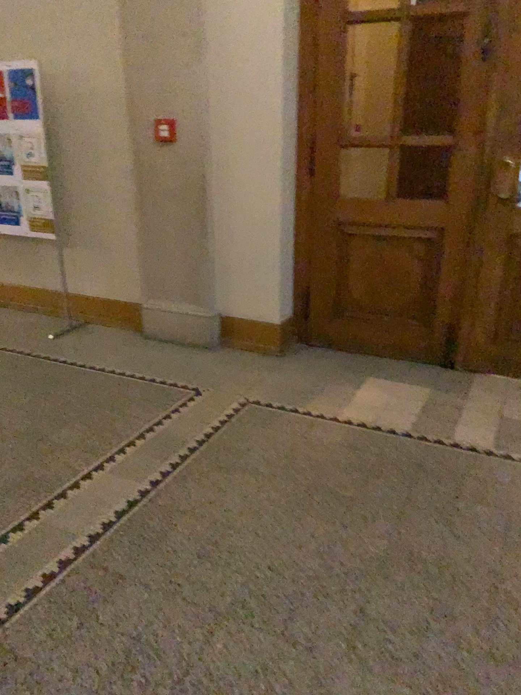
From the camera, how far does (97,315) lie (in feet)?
15.5

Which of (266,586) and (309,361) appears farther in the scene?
(309,361)

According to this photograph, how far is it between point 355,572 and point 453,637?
385 millimetres

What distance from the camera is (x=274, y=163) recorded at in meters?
3.70

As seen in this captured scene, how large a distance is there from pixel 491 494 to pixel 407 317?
1.61 meters

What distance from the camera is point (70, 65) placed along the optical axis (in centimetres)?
409

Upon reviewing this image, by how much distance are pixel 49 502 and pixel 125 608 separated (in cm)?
72

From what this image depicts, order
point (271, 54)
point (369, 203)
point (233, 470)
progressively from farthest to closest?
point (369, 203) → point (271, 54) → point (233, 470)

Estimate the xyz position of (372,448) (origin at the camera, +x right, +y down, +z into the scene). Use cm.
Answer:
(56, 54, 285)

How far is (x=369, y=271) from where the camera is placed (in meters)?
3.90

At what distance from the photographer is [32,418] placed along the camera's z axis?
3139mm

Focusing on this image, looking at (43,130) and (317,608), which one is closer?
(317,608)

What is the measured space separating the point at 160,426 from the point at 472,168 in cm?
234

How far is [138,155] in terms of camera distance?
3.94 m

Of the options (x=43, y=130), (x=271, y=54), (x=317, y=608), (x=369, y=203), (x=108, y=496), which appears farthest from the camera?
(x=43, y=130)

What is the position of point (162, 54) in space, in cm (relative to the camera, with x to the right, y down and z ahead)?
(-61, -181, 364)

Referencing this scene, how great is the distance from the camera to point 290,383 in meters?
3.57

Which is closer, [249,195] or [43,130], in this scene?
[249,195]

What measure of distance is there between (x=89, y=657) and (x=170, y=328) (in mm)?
2688

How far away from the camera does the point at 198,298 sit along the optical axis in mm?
4117

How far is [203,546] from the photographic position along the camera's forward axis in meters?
2.18

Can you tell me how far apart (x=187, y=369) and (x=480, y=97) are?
2.39 m

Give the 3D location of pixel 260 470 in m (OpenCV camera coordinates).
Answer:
(0.01, 0.60, 2.67)
